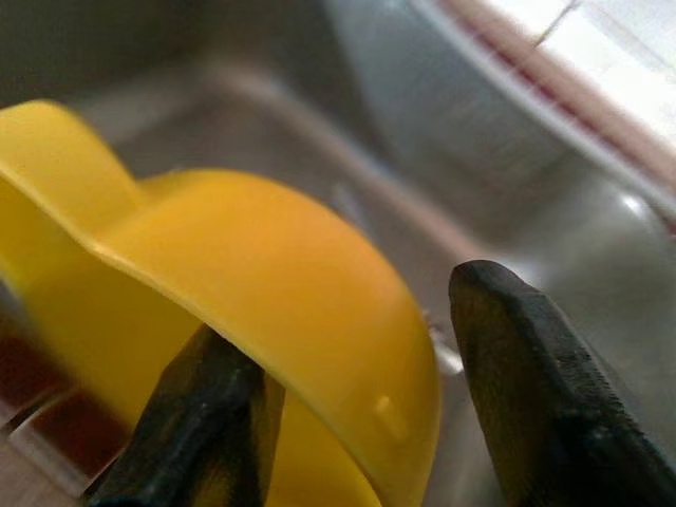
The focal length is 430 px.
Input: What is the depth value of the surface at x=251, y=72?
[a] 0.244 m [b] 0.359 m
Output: b
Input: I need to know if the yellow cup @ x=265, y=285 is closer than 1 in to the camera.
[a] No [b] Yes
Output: a
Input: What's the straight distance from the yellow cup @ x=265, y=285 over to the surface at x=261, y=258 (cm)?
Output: 0.6 cm.
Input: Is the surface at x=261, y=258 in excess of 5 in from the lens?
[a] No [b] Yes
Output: a
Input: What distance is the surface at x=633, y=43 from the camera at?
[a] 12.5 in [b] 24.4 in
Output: a
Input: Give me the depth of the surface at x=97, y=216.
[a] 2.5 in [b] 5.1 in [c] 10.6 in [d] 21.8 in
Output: a
